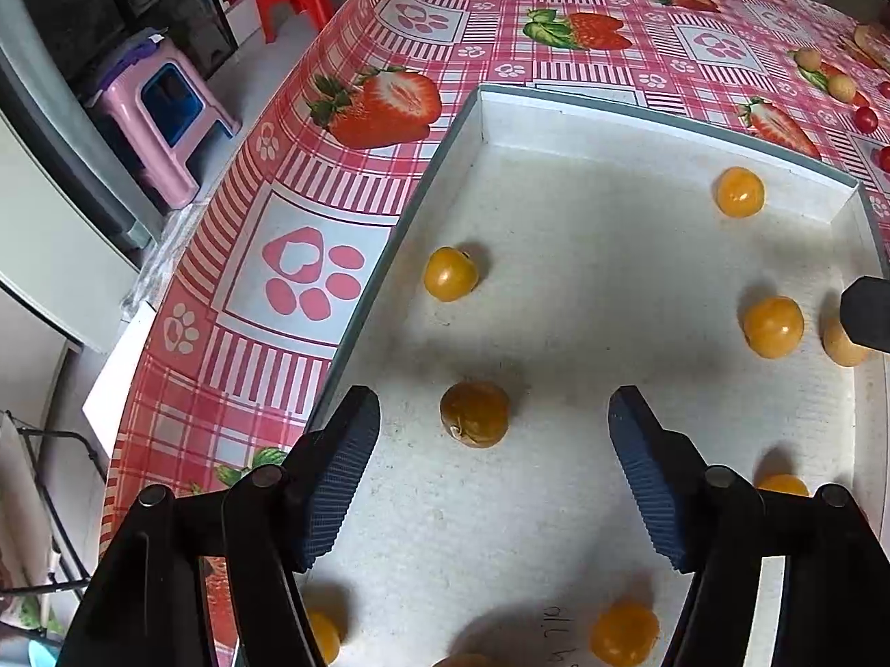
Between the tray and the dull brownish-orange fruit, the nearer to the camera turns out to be the dull brownish-orange fruit.
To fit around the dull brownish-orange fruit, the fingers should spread 22 millimeters.
